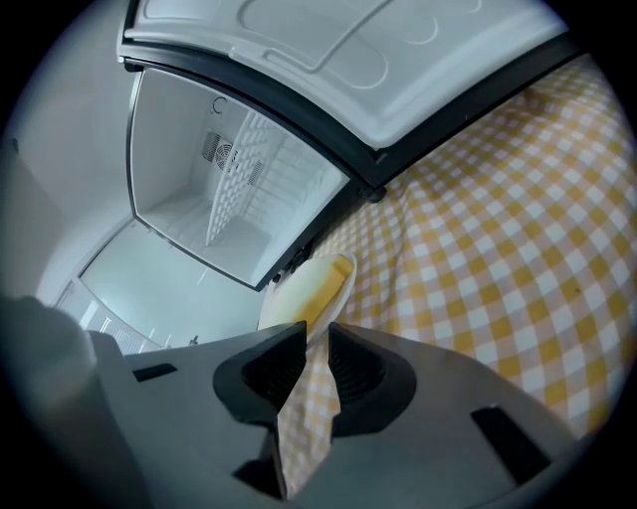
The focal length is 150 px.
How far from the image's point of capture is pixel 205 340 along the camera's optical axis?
0.983 m

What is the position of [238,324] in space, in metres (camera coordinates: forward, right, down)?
(1.236, -0.759, 0.690)

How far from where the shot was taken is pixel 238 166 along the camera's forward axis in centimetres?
25.8

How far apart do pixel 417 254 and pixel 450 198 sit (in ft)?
0.183

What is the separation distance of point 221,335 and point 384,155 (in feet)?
5.173

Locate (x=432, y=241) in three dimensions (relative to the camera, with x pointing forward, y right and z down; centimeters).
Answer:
(10.0, 8.7, -0.8)

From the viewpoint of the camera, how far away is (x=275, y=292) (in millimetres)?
422

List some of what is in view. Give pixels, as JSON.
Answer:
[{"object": "toast", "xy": [310, 289]}, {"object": "tablecloth", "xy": [304, 419]}]

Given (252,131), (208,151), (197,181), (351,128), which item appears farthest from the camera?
(197,181)

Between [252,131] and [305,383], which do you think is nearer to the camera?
[305,383]

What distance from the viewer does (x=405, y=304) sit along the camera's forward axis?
0.097 metres

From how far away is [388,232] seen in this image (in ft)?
0.487

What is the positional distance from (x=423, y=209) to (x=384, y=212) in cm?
5.3

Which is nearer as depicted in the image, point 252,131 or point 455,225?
point 455,225

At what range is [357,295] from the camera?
143mm

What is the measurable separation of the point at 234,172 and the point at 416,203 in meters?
0.314

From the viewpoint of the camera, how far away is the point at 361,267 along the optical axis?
15.8cm

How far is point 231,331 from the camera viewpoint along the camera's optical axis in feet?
3.816
